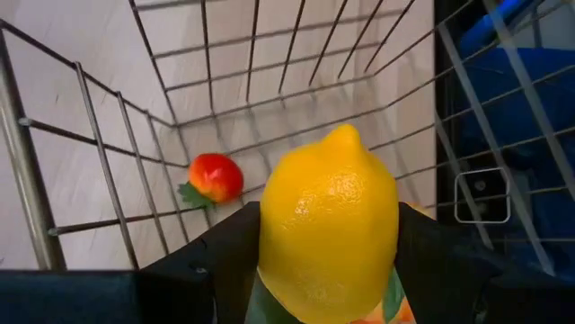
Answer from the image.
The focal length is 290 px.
Measured from the fingertips, the yellow lemon at pixel (327, 233) is 0.025 m away.
